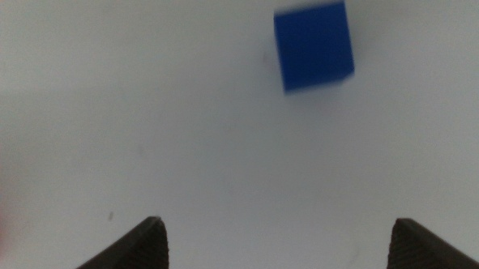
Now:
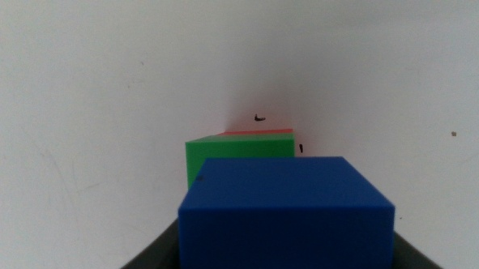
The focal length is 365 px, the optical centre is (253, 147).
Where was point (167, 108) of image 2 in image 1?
out of view
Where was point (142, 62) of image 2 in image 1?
out of view
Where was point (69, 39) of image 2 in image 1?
out of view
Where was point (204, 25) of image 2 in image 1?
out of view
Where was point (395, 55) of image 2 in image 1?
[75, 160]
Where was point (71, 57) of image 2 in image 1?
out of view
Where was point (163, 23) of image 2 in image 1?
out of view
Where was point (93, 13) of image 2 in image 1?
out of view
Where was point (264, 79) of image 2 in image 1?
out of view
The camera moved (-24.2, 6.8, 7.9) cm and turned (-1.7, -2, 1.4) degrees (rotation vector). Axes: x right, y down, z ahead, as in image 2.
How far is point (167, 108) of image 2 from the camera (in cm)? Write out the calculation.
Same point in image 1: out of view, so can't triangulate
Estimated depth ≈ 26.7 cm
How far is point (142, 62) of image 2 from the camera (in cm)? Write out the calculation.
Same point in image 1: out of view, so can't triangulate
Estimated depth ≈ 26.8 cm
